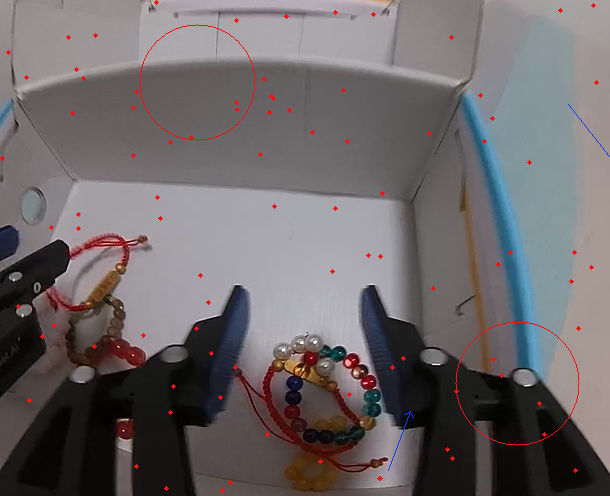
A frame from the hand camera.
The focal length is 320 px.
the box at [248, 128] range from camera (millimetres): 196
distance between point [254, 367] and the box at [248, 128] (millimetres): 156
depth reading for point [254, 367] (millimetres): 195
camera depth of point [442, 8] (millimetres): 174
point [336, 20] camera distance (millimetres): 312
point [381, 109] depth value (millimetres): 173
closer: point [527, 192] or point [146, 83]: point [146, 83]
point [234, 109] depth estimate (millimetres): 182
